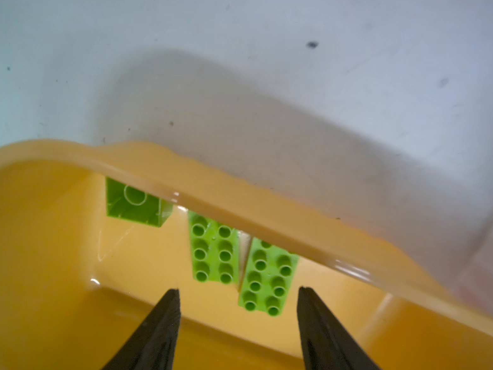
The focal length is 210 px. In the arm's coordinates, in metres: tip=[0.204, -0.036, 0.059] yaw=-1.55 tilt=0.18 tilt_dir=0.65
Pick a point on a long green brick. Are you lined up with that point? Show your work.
Long green brick: pixel (270, 262)
Spot straight below the gripper: (246, 237)
Offset right in the image ~ 0.017 m
Offset up in the image ~ -0.012 m
Image right, in the arm's axes = (cos(yaw), sin(yaw)) = (cos(-1.55), sin(-1.55)) = (0.021, -1.000)
Image up, in the arm's axes = (-sin(yaw), cos(yaw)) = (1.000, 0.021)
Move = offset right * image right + offset up * image up = 0.017 * (0.021, -1.000) + (-0.012) * (1.000, 0.021) = (-0.012, -0.017) m
New position = tip + move = (0.204, -0.036) + (-0.012, -0.017) = (0.192, -0.053) m
Distance to move = sqrt((-0.012)**2 + (-0.017)**2) = 0.021 m
Lined up (within 0.02 m)? 0.021 >= 0.02, so no
